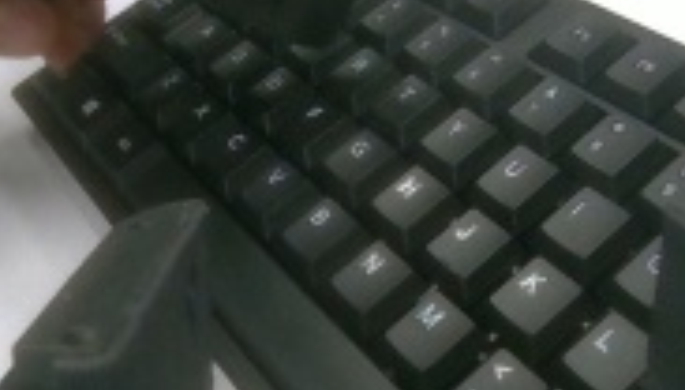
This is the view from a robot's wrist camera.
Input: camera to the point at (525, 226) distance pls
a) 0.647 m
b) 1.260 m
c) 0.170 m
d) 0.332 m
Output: c
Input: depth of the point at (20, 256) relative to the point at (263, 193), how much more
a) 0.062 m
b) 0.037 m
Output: b
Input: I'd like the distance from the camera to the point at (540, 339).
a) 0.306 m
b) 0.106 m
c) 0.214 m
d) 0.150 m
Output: d
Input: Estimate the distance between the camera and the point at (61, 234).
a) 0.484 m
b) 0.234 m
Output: b
